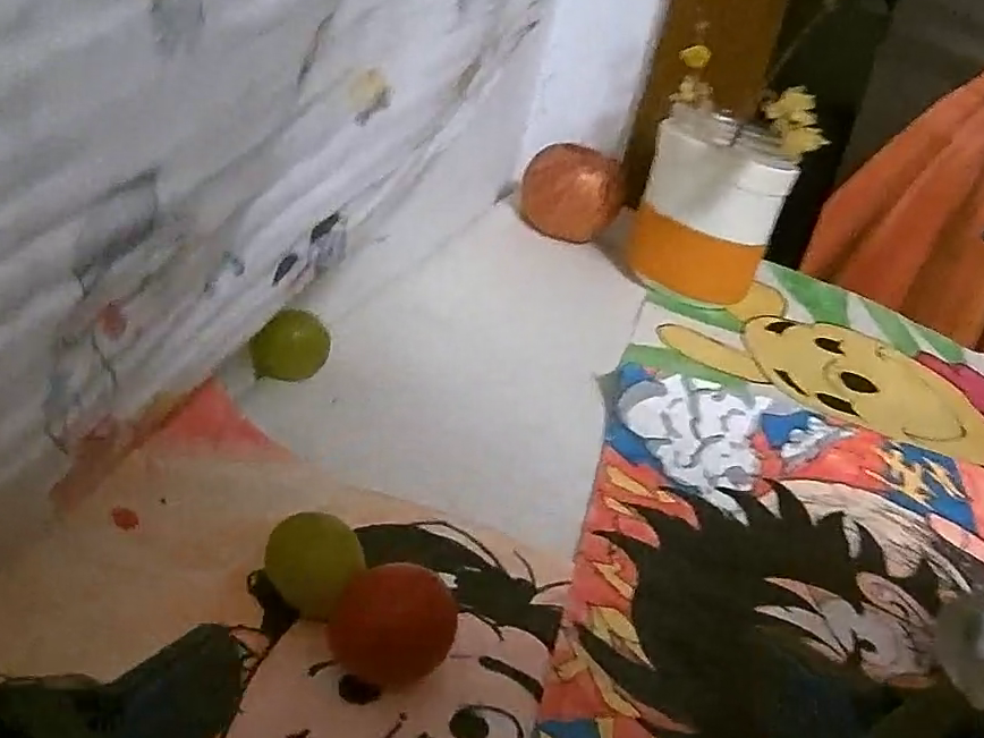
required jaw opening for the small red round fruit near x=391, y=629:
3 centimetres
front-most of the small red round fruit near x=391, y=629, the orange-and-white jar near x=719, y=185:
the small red round fruit
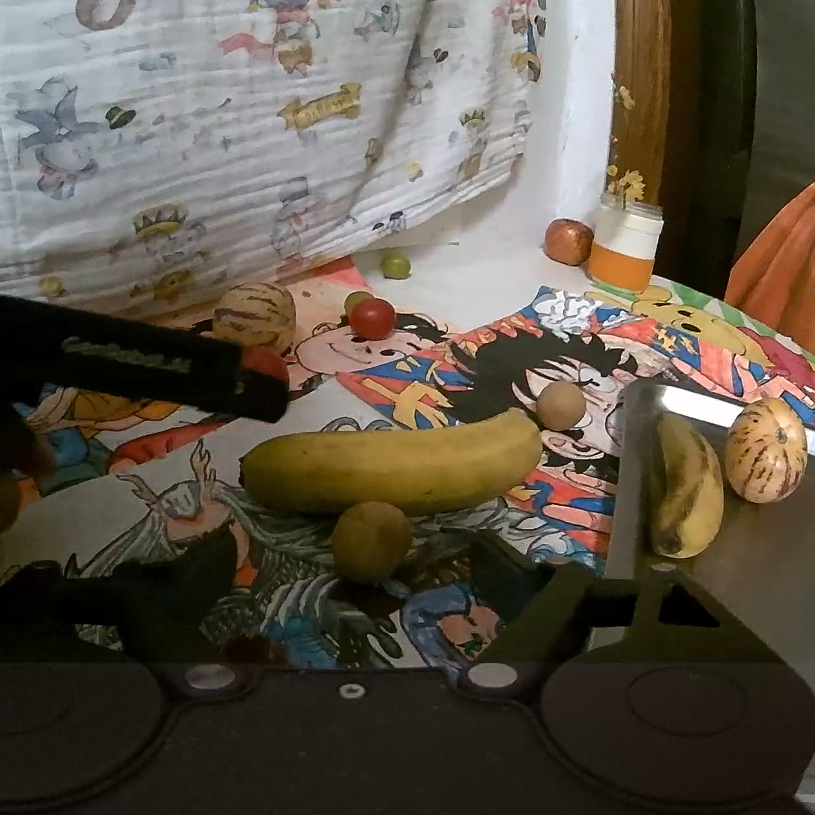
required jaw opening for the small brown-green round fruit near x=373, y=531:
3 centimetres
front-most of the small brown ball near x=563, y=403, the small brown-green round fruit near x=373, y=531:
the small brown-green round fruit
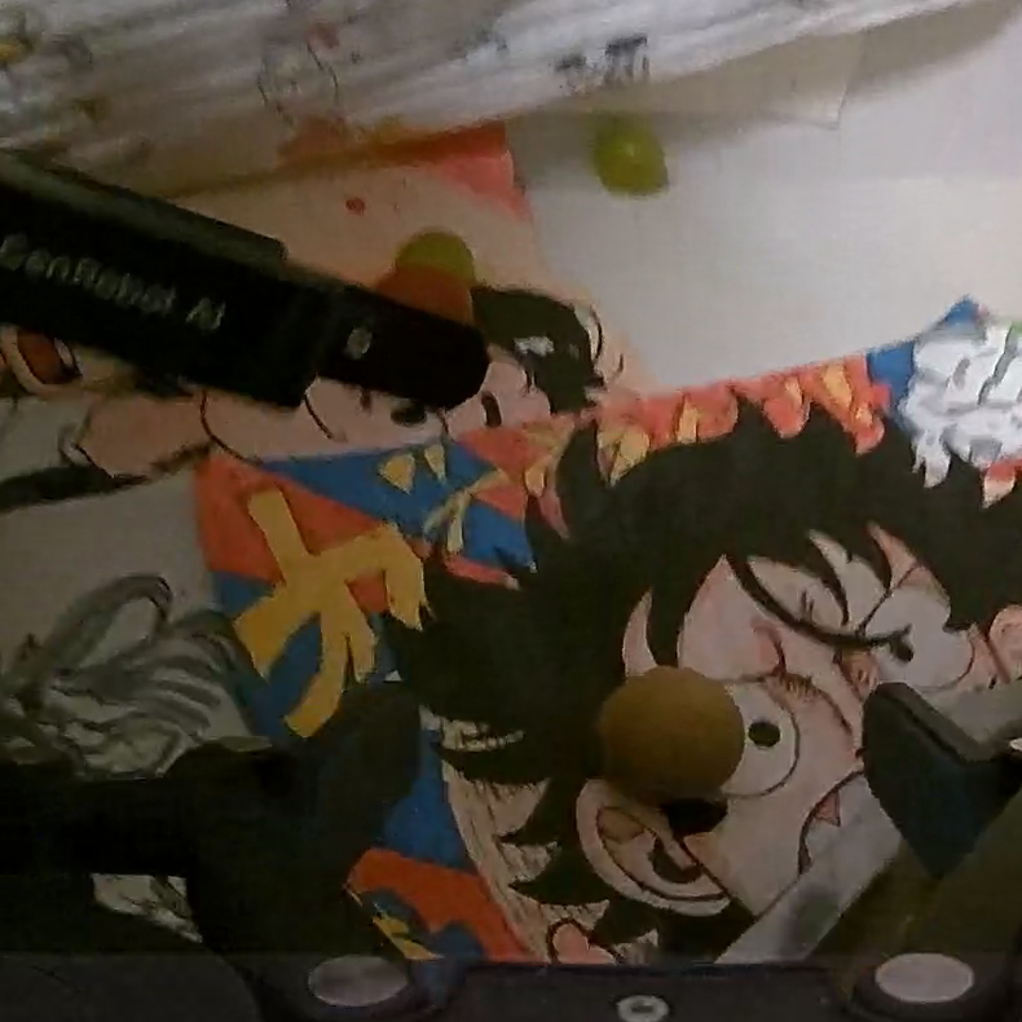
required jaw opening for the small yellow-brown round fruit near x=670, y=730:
3 centimetres
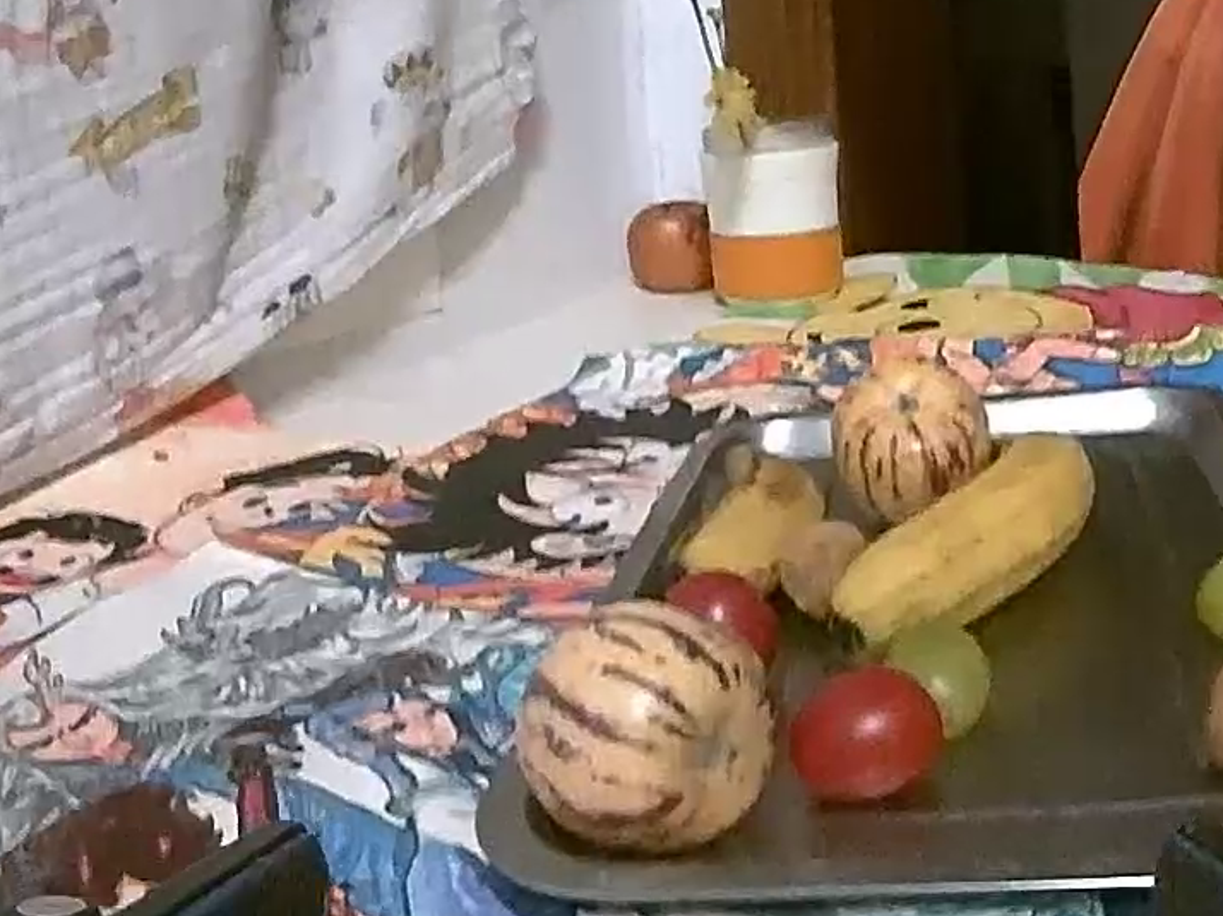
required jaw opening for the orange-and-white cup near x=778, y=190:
8 centimetres
